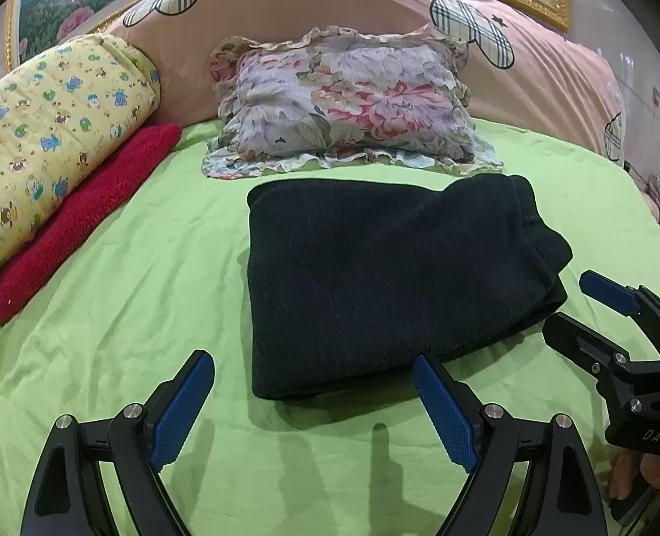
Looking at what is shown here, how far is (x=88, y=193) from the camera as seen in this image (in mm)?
278

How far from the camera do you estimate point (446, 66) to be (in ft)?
1.151

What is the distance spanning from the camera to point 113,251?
238 mm

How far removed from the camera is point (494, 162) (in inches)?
14.87

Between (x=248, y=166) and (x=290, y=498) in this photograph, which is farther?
(x=248, y=166)

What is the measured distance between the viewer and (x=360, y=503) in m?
0.104

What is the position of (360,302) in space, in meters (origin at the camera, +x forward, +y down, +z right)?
(0.145, 0.018, 0.016)

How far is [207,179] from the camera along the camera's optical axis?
0.353 m

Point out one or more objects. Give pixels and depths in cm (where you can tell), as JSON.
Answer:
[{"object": "folded red blanket", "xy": [94, 218], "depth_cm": 27.4}, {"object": "green bedsheet", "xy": [139, 290], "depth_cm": 20.5}, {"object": "floral ruffled pillow", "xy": [346, 106], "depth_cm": 34.5}, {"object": "yellow printed quilt", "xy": [45, 142]}]

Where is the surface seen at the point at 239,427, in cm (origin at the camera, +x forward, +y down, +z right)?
(13.4, 9.1, -5.1)

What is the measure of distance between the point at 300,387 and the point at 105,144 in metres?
0.469

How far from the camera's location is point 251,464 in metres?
0.118

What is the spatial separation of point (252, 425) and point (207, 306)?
101 mm

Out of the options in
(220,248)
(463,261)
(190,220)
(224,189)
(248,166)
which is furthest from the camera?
(248,166)

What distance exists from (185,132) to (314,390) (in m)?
0.535

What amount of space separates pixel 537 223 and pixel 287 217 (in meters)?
0.205

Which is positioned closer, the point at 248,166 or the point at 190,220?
the point at 190,220

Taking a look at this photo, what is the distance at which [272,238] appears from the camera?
0.554 ft
